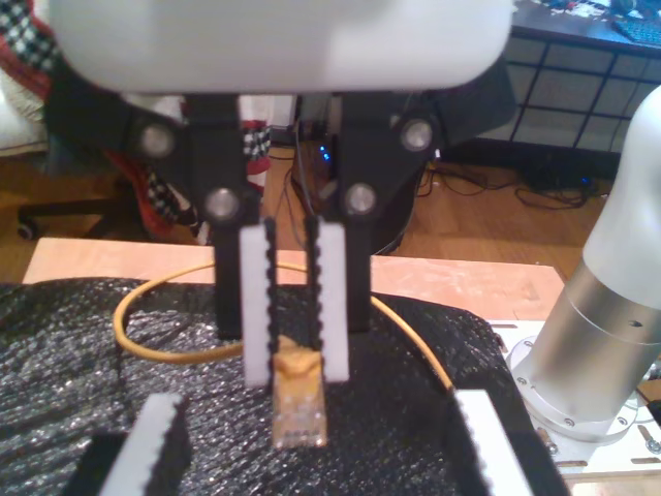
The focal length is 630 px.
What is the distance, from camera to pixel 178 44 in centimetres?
10.6

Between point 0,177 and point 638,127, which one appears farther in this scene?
point 0,177

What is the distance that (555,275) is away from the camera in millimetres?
779

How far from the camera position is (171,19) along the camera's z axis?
0.103 metres

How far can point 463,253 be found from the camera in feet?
6.809

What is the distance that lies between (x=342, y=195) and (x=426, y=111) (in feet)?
0.089

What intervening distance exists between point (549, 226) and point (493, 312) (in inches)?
67.52

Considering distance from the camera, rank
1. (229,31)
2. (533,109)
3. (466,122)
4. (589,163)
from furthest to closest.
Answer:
(589,163)
(533,109)
(466,122)
(229,31)

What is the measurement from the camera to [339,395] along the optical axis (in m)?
0.467

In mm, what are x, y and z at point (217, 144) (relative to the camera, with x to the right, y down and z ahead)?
(-25, -24, 138)

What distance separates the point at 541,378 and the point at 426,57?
526 millimetres

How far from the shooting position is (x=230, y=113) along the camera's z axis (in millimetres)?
134

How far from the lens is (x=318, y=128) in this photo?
203.2 centimetres

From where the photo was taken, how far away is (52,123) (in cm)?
13.6

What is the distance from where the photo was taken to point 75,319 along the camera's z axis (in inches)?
18.78

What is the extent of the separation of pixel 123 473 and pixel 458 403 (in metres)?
0.063

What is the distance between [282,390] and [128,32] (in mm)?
83

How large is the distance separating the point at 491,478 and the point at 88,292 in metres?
0.452

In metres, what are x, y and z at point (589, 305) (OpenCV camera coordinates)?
(0.212, 0.043, 0.523)

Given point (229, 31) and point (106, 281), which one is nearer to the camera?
point (229, 31)

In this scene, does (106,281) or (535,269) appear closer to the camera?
(106,281)

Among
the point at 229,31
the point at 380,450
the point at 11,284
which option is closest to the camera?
the point at 229,31

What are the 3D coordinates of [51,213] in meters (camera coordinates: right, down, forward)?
(-0.762, -0.107, 1.725)
